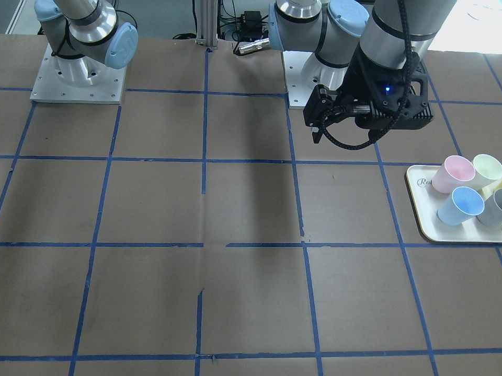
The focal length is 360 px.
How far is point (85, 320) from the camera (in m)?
0.757
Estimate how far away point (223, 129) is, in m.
1.029
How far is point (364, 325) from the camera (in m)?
0.778
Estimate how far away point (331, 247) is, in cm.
86.7
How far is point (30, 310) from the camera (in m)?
0.763
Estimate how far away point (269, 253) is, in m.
0.855
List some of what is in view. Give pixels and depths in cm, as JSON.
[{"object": "pink cup on tray", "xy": [456, 169], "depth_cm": 93.6}, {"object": "blue cup on tray", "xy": [464, 203], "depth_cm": 89.5}, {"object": "pale green cup on tray", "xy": [487, 169], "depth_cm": 93.7}]
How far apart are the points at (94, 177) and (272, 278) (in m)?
0.513
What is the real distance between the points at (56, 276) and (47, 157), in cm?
32.6
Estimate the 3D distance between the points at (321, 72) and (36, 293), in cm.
92.4
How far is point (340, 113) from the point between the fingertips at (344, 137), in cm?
8.2
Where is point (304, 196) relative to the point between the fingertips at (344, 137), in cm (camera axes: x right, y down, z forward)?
0.7, 10.1, 35.2
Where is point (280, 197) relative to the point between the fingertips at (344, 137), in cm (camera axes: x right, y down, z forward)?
-5.5, 10.2, 34.9
